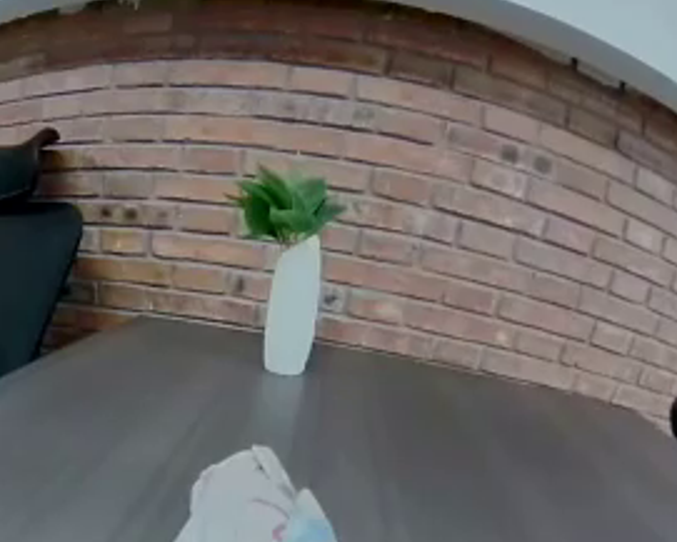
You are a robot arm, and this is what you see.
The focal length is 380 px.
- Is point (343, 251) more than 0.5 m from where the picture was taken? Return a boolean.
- true
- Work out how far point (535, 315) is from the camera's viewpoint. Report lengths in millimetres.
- 775 mm
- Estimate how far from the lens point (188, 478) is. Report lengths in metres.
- 0.253 m
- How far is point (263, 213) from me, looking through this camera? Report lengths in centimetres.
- 50.4 cm
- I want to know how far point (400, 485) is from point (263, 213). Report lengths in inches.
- 14.5 in
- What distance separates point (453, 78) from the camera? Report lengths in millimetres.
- 751 mm
